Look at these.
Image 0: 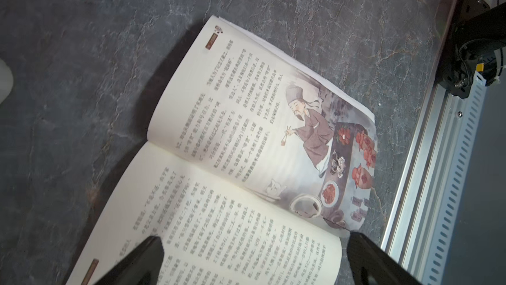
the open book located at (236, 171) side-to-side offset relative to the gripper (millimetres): left 21
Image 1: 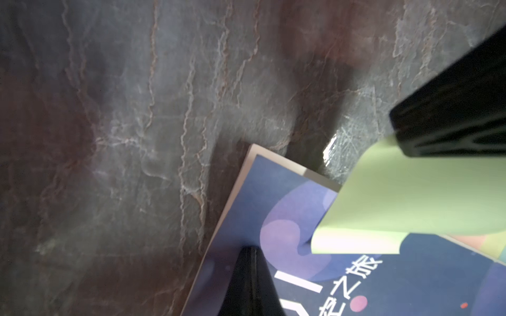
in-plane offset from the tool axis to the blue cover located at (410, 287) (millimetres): right 100, then down 31
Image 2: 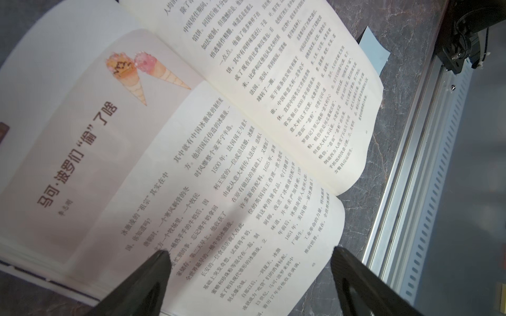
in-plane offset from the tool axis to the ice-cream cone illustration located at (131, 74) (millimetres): left 76, then up 81
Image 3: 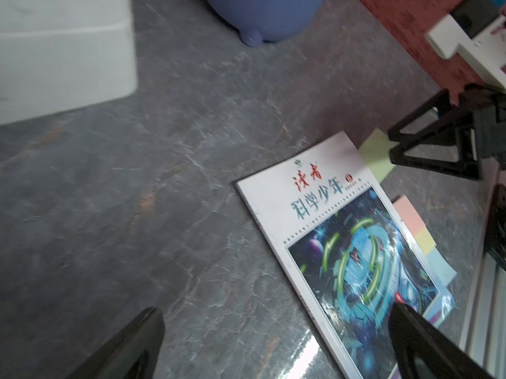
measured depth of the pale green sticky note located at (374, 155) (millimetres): 390
